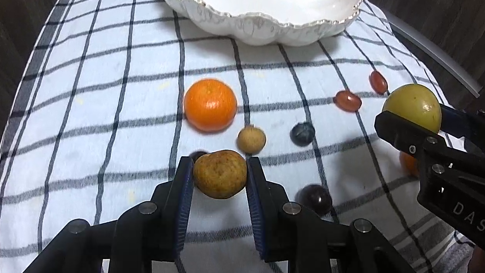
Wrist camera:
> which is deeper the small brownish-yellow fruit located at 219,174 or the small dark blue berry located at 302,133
the small dark blue berry
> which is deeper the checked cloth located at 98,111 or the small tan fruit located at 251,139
the checked cloth
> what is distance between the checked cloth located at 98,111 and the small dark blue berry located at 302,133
193 mm
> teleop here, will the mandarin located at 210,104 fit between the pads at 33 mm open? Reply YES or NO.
NO
